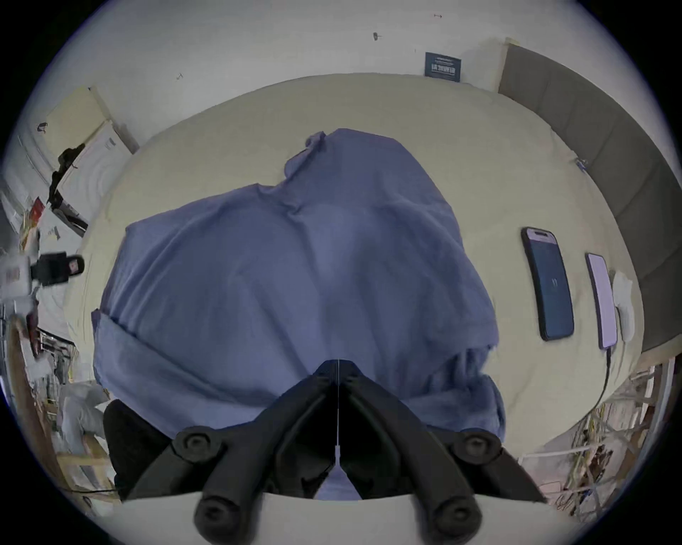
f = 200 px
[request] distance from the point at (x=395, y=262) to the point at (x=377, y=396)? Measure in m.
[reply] I get 0.154 metres.
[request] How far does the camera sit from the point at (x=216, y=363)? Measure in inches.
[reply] The point at (x=216, y=363) sits about 7.1 inches away.
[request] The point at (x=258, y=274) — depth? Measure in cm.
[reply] The point at (x=258, y=274) sits about 21.3 centimetres away.
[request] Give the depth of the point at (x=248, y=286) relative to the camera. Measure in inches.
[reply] 8.2 inches, roughly.
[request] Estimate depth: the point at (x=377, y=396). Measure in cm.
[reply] It's roughly 6.8 centimetres from the lens.
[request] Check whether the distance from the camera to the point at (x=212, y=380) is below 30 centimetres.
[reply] yes
